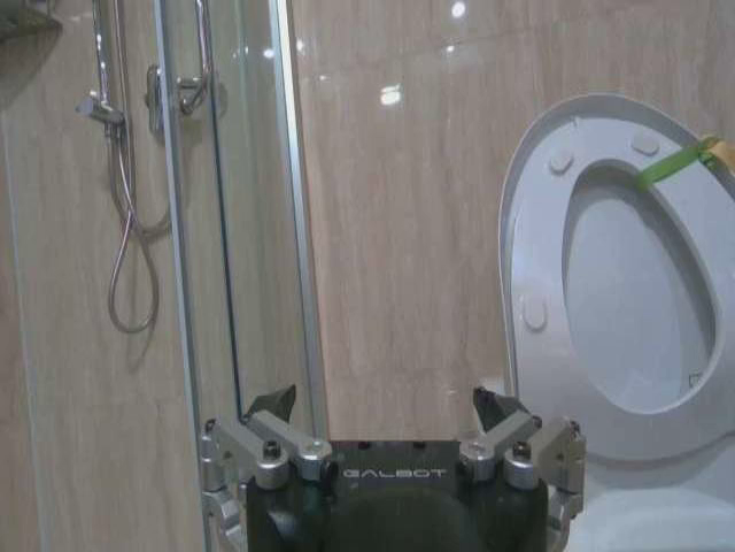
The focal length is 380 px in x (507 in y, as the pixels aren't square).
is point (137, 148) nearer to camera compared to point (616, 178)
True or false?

False.

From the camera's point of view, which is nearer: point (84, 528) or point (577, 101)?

That would be point (577, 101).

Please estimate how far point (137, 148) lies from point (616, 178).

Approximately 1149 millimetres.

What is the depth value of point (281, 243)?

Roughly 892 millimetres.

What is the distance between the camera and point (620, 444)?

About 505 millimetres from the camera.

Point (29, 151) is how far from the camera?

Somewhere near 1114 millimetres.

